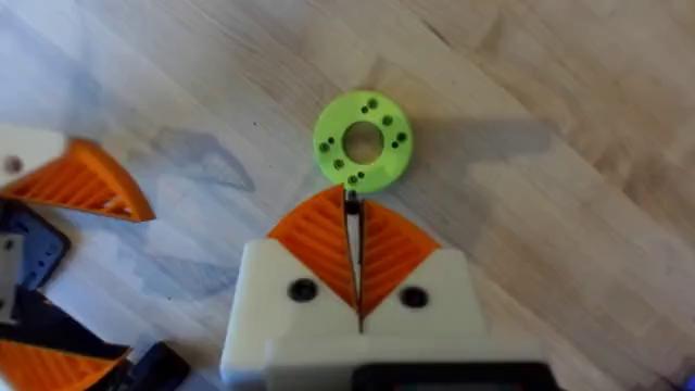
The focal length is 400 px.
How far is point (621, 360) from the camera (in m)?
0.390
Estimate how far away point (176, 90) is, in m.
0.373
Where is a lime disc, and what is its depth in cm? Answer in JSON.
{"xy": [364, 141], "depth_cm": 36.4}
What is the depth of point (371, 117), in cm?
34.7
